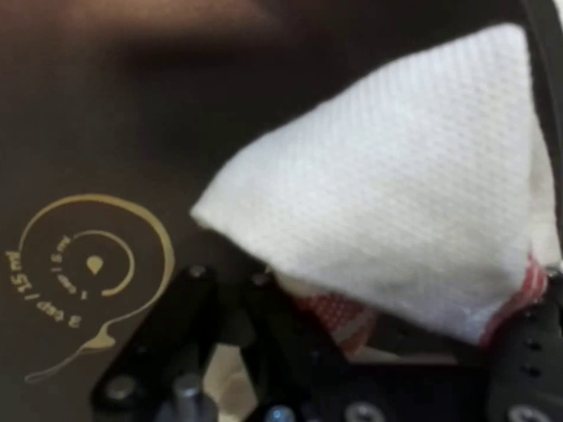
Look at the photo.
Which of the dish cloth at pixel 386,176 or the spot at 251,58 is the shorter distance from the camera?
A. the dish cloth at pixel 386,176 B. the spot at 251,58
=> A
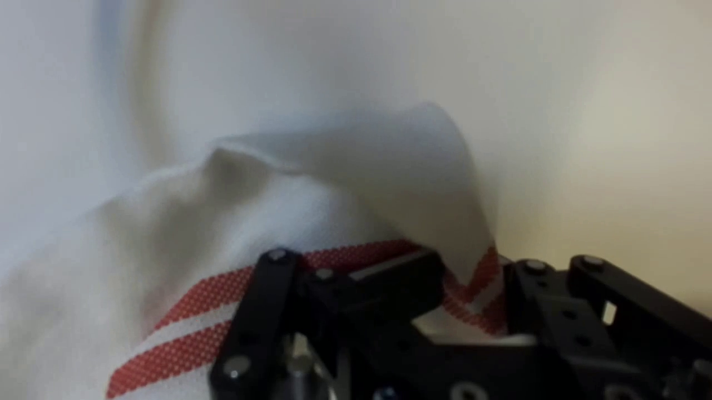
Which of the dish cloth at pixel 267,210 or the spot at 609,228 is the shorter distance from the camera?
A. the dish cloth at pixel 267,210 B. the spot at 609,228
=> A
